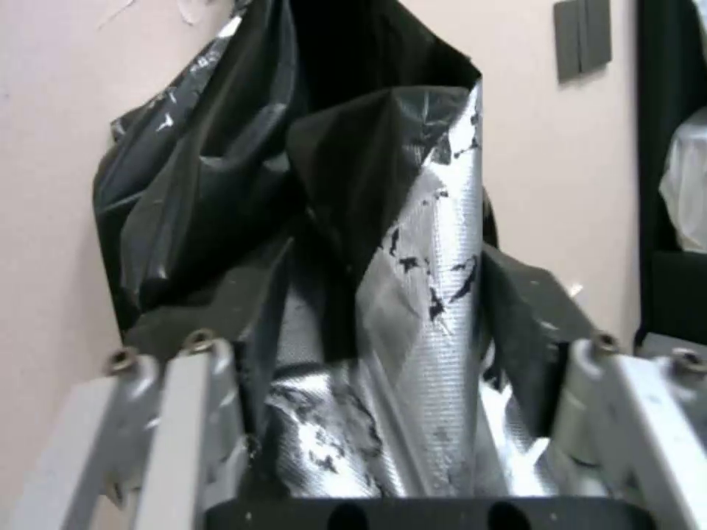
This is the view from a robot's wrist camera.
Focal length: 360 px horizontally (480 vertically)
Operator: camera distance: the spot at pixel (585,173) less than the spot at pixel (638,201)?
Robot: yes
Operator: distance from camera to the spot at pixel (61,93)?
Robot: 22.1 centimetres
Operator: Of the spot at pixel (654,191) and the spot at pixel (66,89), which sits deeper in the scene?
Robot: the spot at pixel (654,191)
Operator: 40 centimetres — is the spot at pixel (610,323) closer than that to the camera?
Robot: no
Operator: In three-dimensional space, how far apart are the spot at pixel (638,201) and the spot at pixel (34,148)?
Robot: 95.4 centimetres
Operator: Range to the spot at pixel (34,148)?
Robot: 21.7 centimetres
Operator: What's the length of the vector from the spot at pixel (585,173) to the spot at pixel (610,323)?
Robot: 27.3 centimetres
